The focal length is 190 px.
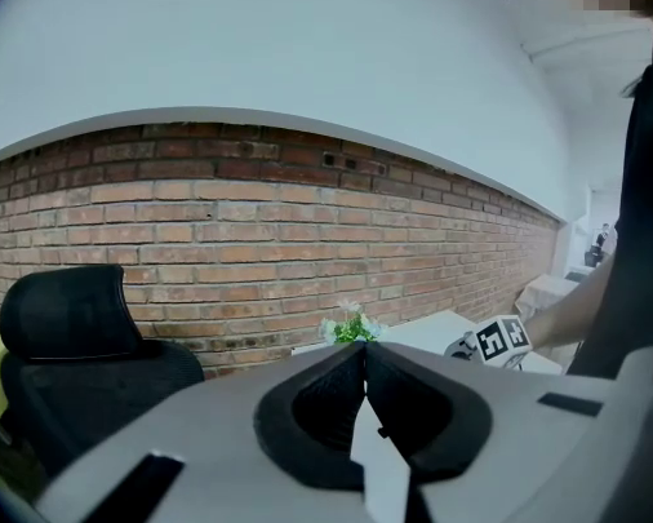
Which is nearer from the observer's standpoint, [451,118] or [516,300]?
[451,118]

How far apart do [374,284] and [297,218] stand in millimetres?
376

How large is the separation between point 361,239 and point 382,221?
105 millimetres

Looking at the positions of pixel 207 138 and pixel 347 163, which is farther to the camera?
pixel 347 163

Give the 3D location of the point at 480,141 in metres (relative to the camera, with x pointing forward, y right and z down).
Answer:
(0.565, 0.625, -0.498)

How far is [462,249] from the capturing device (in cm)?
84.9

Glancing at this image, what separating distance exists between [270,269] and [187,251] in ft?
0.811

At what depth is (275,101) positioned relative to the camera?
0.361 m

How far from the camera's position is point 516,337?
20.6 centimetres

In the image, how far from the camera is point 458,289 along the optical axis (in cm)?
90.8

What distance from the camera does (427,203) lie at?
0.719 metres

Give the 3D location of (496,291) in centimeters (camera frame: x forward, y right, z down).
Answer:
(107.0, 118.9, 23.4)

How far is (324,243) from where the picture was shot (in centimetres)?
63.0

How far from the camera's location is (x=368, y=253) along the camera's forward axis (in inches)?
27.03

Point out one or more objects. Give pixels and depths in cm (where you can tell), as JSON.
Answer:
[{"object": "black office chair", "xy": [63, 344]}, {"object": "red brick wall", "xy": [265, 229], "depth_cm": 56.7}]

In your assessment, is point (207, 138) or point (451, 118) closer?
point (207, 138)

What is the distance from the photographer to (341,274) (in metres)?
0.672

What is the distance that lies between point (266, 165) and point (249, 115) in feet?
0.506
